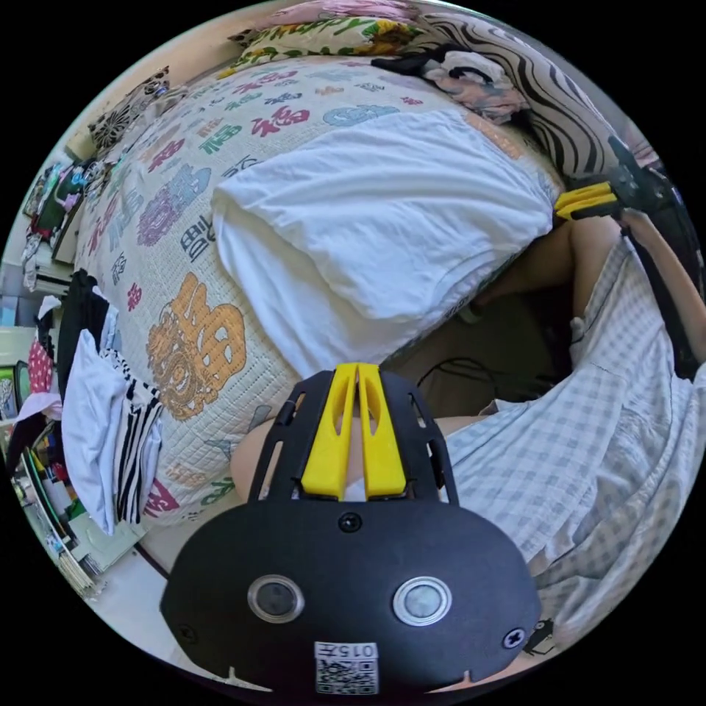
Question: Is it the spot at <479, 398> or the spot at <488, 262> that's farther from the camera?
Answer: the spot at <479, 398>

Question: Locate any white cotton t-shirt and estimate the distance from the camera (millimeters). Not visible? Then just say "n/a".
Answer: <368, 213>, 226 millimeters

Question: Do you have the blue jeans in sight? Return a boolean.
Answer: false

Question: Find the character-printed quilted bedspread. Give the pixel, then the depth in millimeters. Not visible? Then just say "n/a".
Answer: <184, 331>, 228 millimeters

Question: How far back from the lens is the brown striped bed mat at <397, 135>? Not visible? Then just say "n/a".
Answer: n/a

